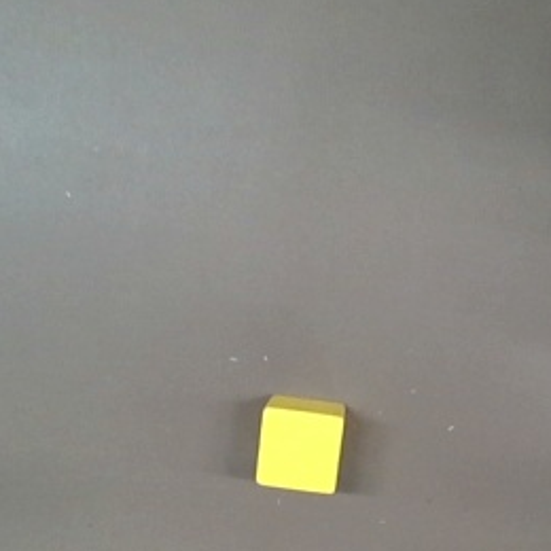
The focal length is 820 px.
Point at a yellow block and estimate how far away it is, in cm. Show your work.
Pixel: (299, 427)
Endpoints: (294, 490), (306, 400)
Apparent size = √((306 − 294)² + (490 − 400)²) = 91 px
Real size ≈ 5.7 cm
Distance = focal length × real size ÷ apparent size = 820 × 5.7 ÷ 91 = 51.4 cm
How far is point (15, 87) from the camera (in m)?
0.522
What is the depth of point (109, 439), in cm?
55.9
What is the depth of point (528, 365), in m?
0.543
